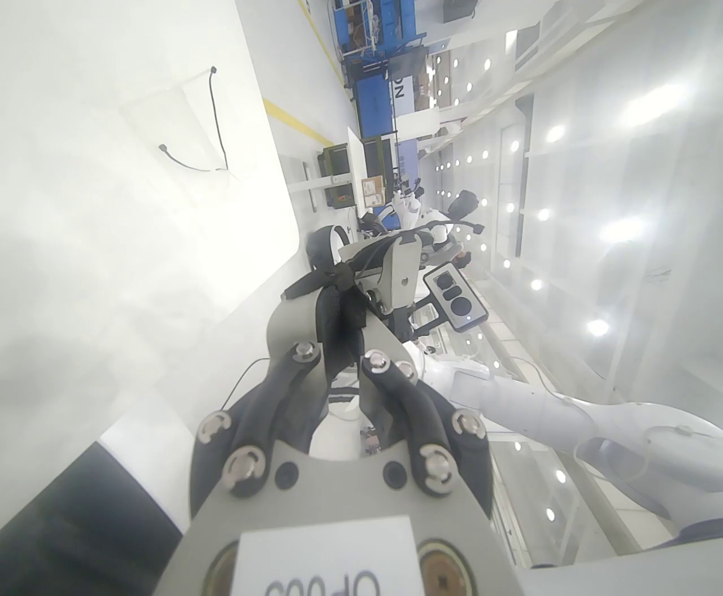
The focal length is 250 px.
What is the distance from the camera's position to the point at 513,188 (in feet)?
18.84

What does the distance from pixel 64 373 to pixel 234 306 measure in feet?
0.53

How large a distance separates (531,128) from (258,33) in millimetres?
5692

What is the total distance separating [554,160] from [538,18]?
2.28 meters

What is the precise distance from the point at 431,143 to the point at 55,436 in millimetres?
7374

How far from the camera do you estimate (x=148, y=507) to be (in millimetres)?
469

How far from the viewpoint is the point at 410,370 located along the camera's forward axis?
0.09 meters

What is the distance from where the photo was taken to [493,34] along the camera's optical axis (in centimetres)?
451.5

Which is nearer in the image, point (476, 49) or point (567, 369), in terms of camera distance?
point (567, 369)

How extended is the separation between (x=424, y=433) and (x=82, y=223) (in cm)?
23.7

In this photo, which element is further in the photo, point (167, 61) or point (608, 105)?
point (608, 105)

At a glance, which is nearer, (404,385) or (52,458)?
(404,385)

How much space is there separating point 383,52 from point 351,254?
20.619 feet

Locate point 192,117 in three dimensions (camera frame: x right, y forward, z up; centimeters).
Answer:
(-16.9, 27.5, 19.5)

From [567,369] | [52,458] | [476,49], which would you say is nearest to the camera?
[52,458]

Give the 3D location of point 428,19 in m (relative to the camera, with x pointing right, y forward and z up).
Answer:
(1.421, 4.419, 4.860)

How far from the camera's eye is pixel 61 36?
16.7 cm

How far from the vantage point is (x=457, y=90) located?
5795 mm

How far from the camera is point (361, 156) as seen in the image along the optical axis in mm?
2079

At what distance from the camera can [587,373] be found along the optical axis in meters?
4.43

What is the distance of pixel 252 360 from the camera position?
1.42 meters

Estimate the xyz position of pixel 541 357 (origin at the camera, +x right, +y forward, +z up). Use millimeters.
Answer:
(4029, 5231, -1277)

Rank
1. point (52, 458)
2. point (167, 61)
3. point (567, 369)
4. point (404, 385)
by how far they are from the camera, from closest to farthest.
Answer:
point (404, 385), point (52, 458), point (167, 61), point (567, 369)
